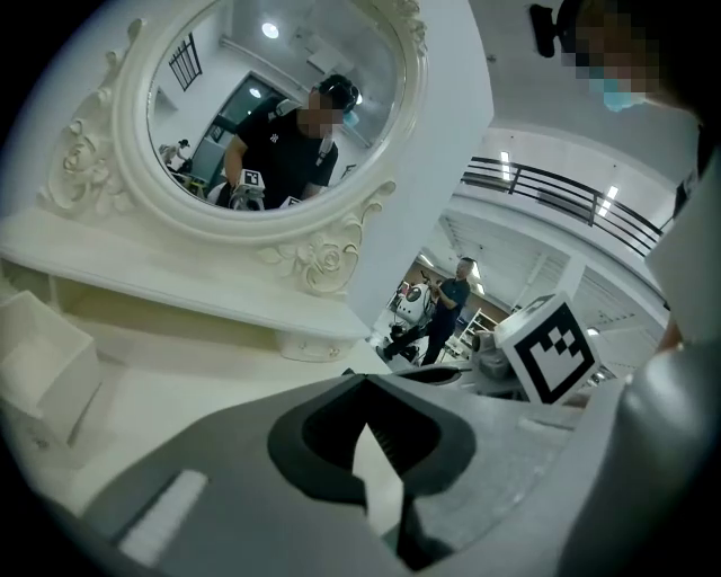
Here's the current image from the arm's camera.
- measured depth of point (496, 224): 1931 mm
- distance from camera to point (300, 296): 349 mm
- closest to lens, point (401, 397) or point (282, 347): point (401, 397)
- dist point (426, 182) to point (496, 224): 2286 mm
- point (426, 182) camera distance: 470 mm
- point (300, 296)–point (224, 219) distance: 204 mm
